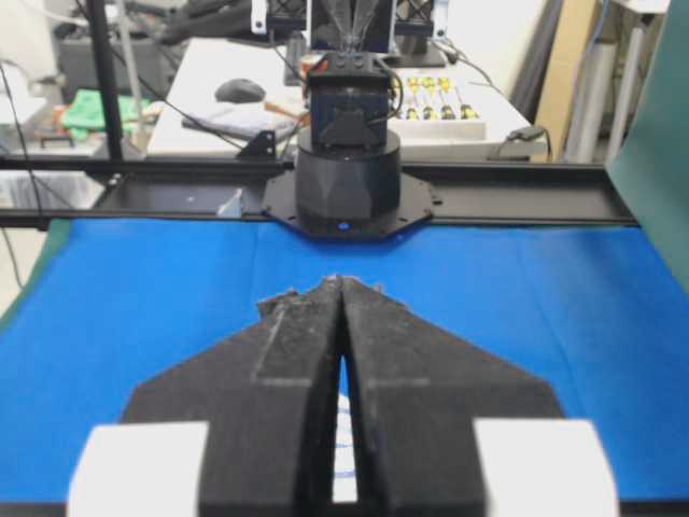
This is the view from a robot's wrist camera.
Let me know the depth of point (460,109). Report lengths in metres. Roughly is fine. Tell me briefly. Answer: Point (460,109) has a depth from the camera of 1.29 m.
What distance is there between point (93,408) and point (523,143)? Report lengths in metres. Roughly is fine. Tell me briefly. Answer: Point (523,143) lies at a distance from point (93,408) of about 0.87 m.
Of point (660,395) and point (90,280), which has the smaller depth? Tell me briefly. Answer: Looking at point (660,395) and point (90,280), what sits nearer the lens is point (660,395).
